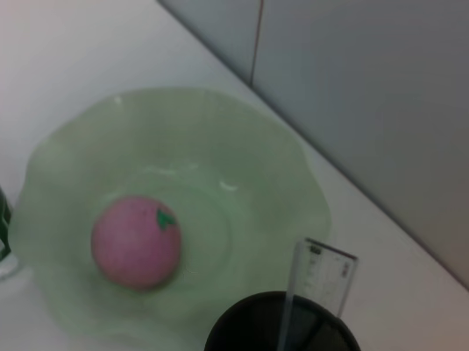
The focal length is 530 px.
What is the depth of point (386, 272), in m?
0.410
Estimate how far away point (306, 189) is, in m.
0.393
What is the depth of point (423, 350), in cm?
38.1
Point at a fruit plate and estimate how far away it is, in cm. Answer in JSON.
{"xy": [193, 149], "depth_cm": 43.4}
